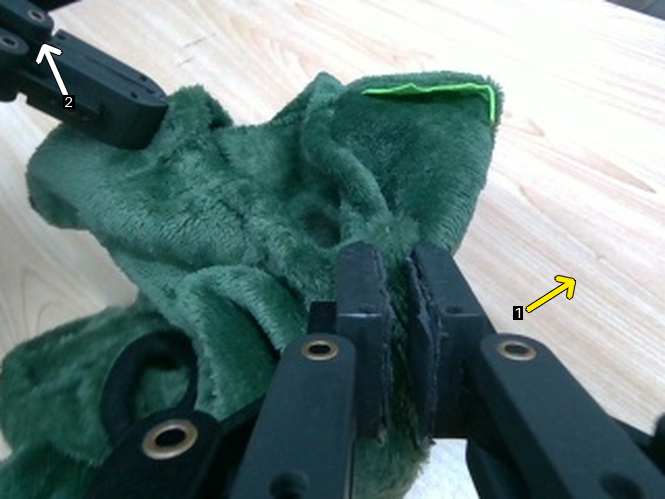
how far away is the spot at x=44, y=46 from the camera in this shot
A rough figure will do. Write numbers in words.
Six inches
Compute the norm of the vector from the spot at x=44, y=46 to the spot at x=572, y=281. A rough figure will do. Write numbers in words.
Nine inches
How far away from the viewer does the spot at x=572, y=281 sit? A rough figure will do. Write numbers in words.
Nine inches
